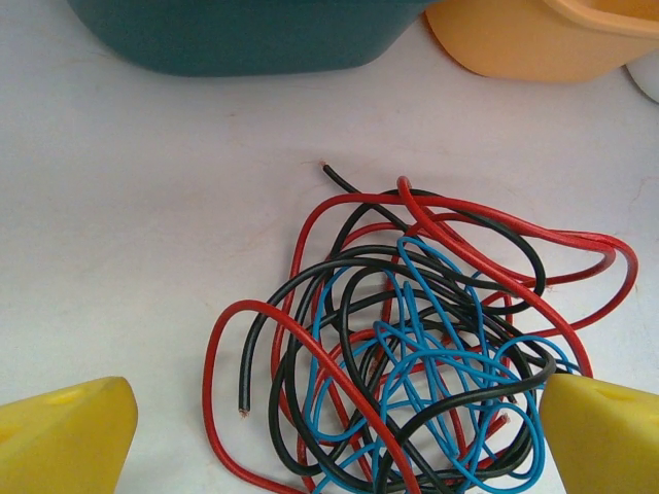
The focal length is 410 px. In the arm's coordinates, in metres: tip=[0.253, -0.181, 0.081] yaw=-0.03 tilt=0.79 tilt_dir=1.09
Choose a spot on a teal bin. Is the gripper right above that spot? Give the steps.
Teal bin: at (172, 36)
Where the gripper would land: (276, 381)
Gap right in the image ≈ -0.043 m
Gap up in the image ≈ 0.109 m
Image right, in the arm's axes = (cos(yaw), sin(yaw)) = (cos(-0.03), sin(-0.03)) = (1.000, -0.030)
Image up, in the arm's axes = (-sin(yaw), cos(yaw)) = (0.030, 1.000)
Move = gap right × image right + gap up × image up = -0.043 × (1.000, -0.030) + 0.109 × (0.030, 1.000) = (-0.040, 0.110) m
New position = tip + move = (0.253, -0.181) + (-0.040, 0.110) = (0.213, -0.071) m
Length of the move = √((-0.040)² + 0.110²) = 0.117 m
Lined up (within 0.02 m)? 0.117 ≥ 0.02, so no
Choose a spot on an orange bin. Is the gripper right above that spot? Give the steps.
Orange bin: at (529, 40)
Where the gripper would land: (276, 381)
Gap right in the image ≈ 0.109 m
Gap up in the image ≈ 0.148 m
Image right, in the arm's axes = (cos(yaw), sin(yaw)) = (cos(-0.03), sin(-0.03)) = (1.000, -0.030)
Image up, in the arm's axes = (-sin(yaw), cos(yaw)) = (0.030, 1.000)
Move = gap right × image right + gap up × image up = 0.109 × (1.000, -0.030) + 0.148 × (0.030, 1.000) = (0.113, 0.145) m
New position = tip + move = (0.253, -0.181) + (0.113, 0.145) = (0.366, -0.036) m
Length of the move = √(0.113² + 0.145²) = 0.184 m
Lined up (within 0.02 m)? 0.184 ≥ 0.02, so no
